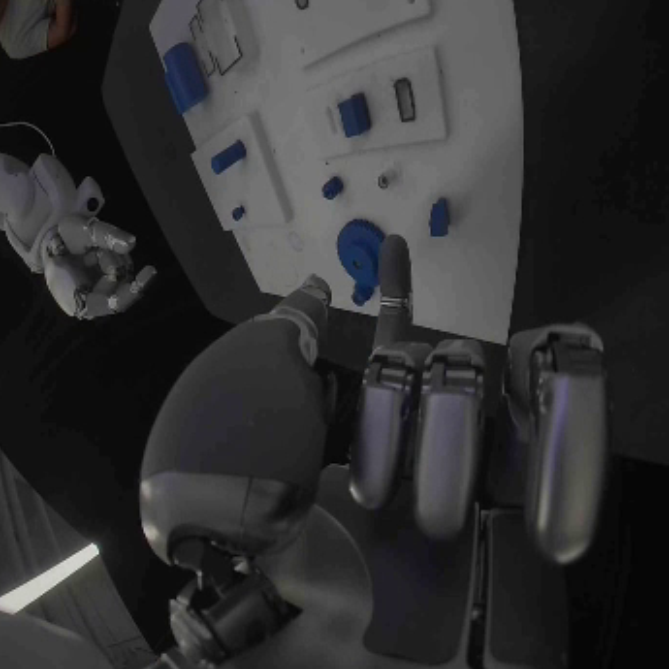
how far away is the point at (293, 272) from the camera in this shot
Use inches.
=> 14.4 in
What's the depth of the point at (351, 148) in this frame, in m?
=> 0.194 m
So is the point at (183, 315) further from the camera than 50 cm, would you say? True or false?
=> true
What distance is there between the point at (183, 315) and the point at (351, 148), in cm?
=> 131.2 cm
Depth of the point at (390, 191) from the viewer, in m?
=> 0.208 m
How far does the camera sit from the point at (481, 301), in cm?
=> 21.8 cm
